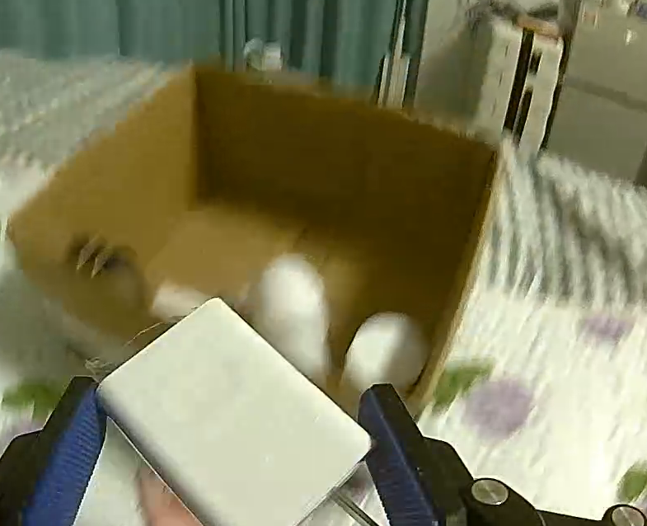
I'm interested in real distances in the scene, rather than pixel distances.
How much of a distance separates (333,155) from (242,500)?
284 millimetres

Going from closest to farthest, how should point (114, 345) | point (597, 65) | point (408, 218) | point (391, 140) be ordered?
1. point (114, 345)
2. point (391, 140)
3. point (408, 218)
4. point (597, 65)

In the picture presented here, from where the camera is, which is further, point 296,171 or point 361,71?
point 361,71

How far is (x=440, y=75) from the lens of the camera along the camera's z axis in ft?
6.726

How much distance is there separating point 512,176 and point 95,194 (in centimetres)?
37.0

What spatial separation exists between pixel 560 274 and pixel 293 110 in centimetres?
24.3

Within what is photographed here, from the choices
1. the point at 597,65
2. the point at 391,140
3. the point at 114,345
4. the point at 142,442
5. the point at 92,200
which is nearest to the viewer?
the point at 142,442

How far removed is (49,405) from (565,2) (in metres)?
1.835

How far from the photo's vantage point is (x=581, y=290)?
0.363 meters

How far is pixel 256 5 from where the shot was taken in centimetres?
209.8

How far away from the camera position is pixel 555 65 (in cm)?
150.0

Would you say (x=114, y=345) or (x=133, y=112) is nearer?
(x=114, y=345)

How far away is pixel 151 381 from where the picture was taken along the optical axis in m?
0.104

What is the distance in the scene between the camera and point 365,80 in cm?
220.6

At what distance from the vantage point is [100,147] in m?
0.272

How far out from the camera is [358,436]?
101 millimetres

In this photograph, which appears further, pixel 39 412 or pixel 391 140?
pixel 391 140

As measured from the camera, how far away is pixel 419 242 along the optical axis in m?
0.368

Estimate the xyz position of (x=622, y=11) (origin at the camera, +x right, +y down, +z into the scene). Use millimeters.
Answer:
(1076, -837, 1378)

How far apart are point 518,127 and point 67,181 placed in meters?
1.691

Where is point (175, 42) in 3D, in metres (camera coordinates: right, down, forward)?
(-0.562, -0.884, 1.834)

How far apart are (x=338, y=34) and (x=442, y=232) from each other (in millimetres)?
1986

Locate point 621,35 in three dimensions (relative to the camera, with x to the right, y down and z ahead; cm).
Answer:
(105.3, -74.7, 139.7)
